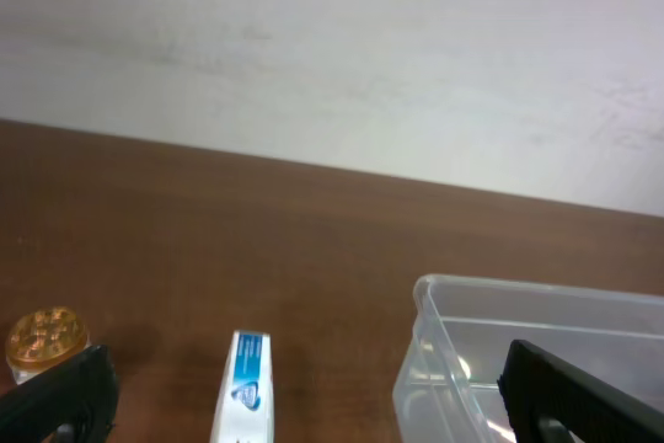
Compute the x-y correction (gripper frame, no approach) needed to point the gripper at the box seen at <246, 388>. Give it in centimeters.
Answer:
3.6 cm to the left and 10.6 cm down.
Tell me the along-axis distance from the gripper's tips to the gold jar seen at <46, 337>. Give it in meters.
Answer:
0.099 m.
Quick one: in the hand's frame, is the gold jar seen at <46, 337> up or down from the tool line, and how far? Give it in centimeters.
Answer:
8.3 cm down.
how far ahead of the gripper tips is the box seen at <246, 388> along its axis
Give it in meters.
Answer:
0.087 m.
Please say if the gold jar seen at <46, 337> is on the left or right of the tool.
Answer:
Left.
